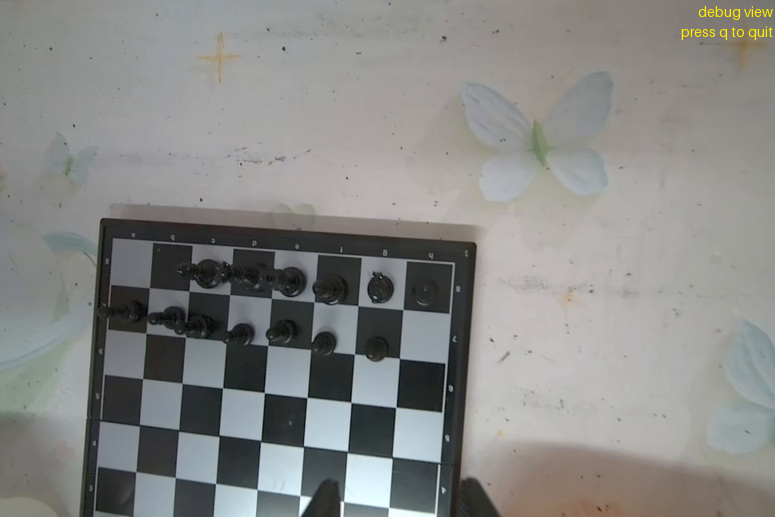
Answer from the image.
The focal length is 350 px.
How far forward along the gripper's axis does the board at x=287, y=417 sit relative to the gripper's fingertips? 12.7 cm.
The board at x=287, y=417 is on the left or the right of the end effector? Left.
